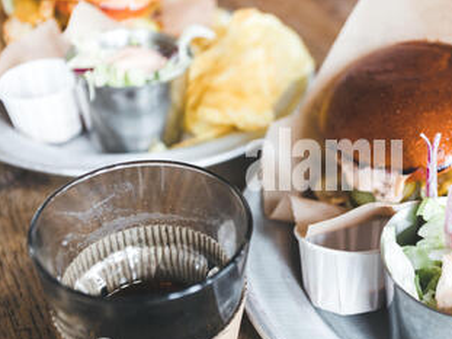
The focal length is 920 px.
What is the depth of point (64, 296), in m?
0.33
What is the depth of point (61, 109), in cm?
53.4
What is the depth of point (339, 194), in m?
0.49
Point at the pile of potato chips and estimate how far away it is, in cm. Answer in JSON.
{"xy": [244, 76], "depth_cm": 58.3}
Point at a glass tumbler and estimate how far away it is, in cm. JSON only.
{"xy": [154, 258], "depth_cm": 39.5}
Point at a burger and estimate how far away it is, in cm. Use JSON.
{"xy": [430, 111], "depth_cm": 45.3}
